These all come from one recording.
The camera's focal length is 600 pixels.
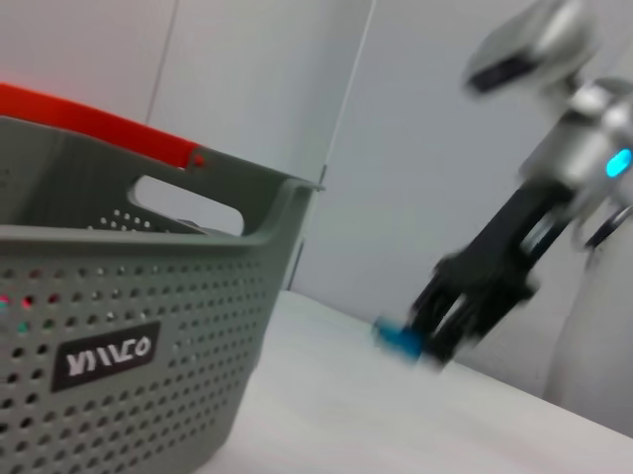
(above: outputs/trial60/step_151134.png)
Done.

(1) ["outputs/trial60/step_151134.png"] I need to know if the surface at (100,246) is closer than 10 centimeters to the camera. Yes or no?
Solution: no
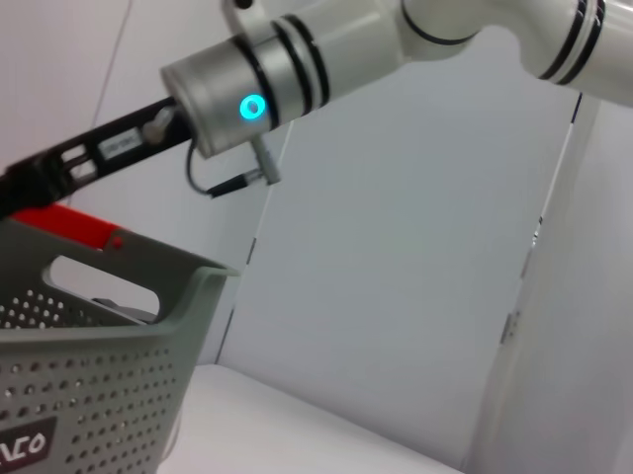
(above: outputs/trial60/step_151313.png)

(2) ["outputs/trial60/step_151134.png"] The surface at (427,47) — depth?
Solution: 88.5 centimeters
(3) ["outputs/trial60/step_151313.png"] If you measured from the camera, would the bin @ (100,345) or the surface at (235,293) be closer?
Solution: the bin @ (100,345)
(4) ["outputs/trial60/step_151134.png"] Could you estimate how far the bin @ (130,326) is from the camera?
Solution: 26.8 centimeters
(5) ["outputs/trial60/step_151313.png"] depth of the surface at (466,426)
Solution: 84.4 centimeters
